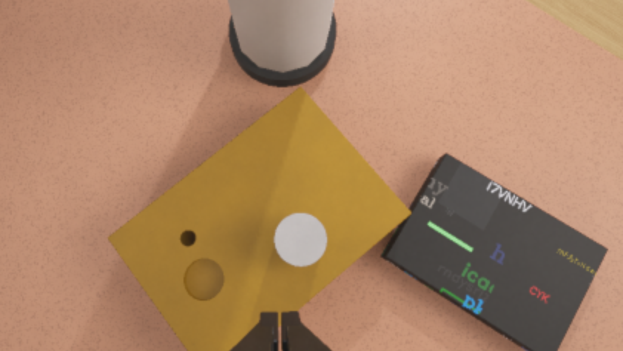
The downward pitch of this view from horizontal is 80°.
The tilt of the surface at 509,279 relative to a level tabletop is 0°.
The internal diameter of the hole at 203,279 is 2.7 centimeters.
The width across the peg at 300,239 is 3.1 centimeters.
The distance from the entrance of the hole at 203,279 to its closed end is 0.8 centimeters.
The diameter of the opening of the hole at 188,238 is 1.1 centimeters.
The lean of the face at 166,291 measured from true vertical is 90°.
